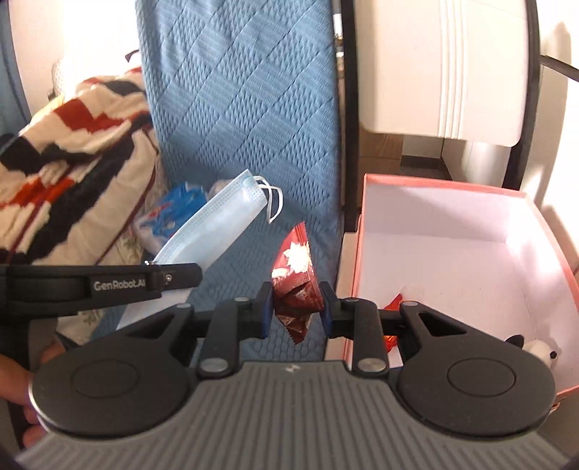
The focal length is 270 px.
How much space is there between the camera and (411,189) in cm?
38.6

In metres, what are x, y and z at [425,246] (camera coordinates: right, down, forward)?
(0.225, 0.038, 0.422)

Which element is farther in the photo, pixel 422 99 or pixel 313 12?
pixel 422 99

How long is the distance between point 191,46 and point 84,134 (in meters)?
0.379

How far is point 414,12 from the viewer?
0.844ft

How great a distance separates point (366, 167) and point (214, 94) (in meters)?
0.639

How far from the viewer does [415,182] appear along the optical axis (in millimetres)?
378

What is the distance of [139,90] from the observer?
25.92 inches

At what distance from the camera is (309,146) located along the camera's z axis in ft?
1.358

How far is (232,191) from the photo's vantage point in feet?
0.679

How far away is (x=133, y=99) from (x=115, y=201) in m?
0.377

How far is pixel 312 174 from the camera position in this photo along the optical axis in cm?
44.3

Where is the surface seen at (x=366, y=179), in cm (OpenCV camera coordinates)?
(10.8, -6.8, 38.8)

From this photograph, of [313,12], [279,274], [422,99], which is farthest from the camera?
[422,99]

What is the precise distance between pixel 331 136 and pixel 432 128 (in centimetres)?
16.0

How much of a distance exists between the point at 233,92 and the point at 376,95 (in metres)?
0.223

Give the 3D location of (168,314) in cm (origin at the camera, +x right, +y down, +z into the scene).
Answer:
(-4.2, 3.0, 7.9)

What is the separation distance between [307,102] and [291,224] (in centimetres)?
21.8

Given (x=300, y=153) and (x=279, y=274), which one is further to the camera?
(x=300, y=153)

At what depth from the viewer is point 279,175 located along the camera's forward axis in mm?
468

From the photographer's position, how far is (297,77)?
35.3 centimetres

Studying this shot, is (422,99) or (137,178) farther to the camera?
(137,178)

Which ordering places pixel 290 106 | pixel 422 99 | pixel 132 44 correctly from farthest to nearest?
pixel 132 44
pixel 290 106
pixel 422 99
